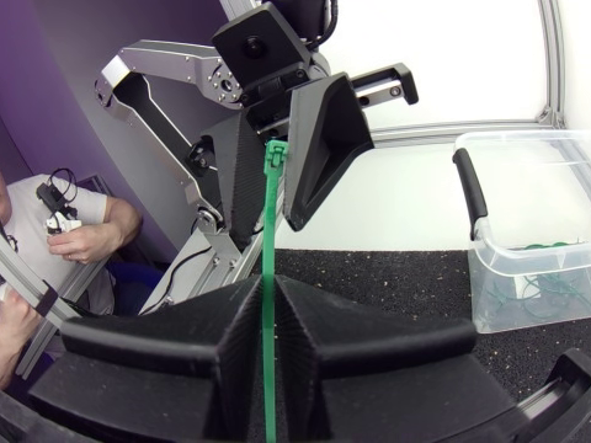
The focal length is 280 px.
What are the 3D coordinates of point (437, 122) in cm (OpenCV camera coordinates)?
(36.5, -24.3, 61.1)

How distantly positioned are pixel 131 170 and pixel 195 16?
113.1cm

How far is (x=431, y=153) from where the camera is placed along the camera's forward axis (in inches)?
23.10

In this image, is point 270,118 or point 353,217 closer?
point 270,118

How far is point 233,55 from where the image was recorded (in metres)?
0.154

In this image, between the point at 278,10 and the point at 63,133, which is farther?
the point at 63,133

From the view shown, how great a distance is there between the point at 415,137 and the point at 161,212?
1.310 meters

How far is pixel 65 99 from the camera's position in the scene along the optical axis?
0.897m

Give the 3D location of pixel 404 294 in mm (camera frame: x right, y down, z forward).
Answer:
(150, 101, 355)

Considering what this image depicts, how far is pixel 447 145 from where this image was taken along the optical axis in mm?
587

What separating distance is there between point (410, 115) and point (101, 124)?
1299mm

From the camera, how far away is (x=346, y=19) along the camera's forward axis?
20.04 inches

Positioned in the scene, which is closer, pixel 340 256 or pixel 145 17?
pixel 340 256

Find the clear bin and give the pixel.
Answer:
(560,211)

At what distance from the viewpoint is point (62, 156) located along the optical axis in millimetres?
1240

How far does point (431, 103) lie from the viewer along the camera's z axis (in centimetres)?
58.6

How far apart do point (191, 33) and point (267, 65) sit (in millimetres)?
1788

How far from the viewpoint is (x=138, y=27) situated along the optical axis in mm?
1083
